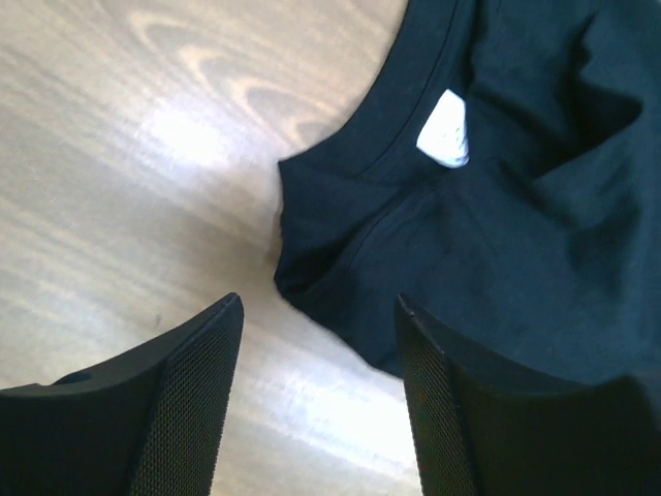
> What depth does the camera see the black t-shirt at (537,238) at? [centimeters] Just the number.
21.2
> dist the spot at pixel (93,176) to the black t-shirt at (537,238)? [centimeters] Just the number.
21.2
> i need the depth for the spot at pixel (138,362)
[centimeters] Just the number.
8.6
